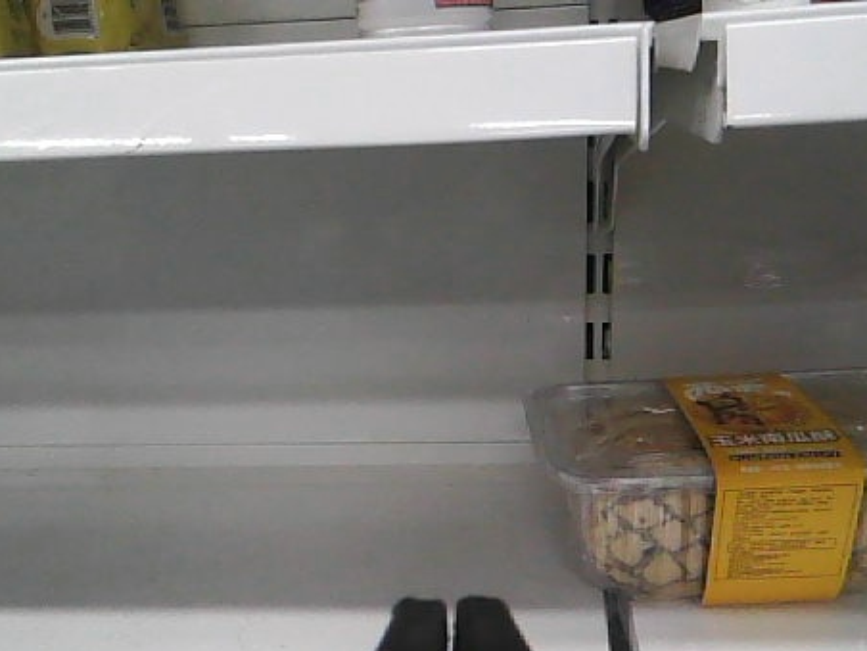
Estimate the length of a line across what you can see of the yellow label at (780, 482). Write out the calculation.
Physical span: about 7.3 cm
Opposite edges: (717, 494), (864, 468)
Span in pixels = sqrt((864 - 717)^2 + (494 - 468)^2) = 149 px
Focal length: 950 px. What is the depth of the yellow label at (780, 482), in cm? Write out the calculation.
Depth = focal length * physical span / span in pixels = 950 * 7.3 / 149 = 46.5 cm
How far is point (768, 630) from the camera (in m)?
0.501
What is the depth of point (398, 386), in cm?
70.9
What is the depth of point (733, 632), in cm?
50.1
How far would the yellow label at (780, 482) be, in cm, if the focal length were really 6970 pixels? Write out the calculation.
Depth = focal length * physical span / span in pixels = 6970 * 7.3 / 149 = 341.5 cm
